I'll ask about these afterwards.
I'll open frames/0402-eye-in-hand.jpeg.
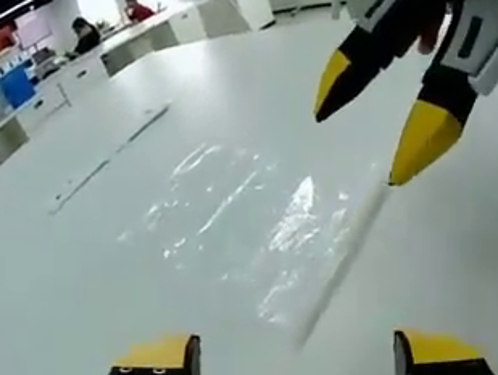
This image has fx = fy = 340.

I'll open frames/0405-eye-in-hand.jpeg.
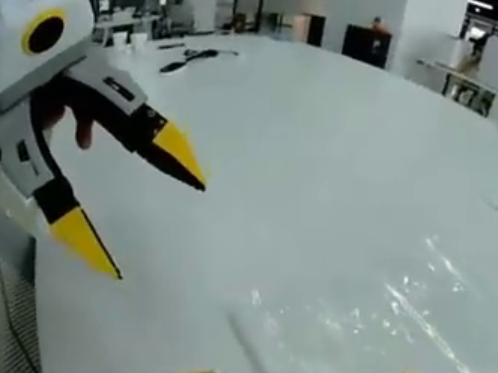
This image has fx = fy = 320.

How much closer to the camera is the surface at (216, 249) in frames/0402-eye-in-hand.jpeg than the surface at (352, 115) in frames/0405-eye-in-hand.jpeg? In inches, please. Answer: 13.3 inches
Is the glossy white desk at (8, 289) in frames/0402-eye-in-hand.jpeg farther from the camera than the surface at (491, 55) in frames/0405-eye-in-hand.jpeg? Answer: no
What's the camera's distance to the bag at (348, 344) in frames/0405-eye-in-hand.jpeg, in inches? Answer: about 7.9 inches
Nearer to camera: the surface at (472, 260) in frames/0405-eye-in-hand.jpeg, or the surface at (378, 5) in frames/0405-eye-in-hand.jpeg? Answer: the surface at (472, 260) in frames/0405-eye-in-hand.jpeg
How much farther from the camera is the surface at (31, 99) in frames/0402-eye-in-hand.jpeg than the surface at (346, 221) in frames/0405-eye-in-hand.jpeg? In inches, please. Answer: 66.1 inches
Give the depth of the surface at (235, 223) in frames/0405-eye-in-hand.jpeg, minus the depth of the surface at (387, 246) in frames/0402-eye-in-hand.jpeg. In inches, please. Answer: 3.2 inches
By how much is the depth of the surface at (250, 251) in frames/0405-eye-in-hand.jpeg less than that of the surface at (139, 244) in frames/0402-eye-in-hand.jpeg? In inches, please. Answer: 2.1 inches
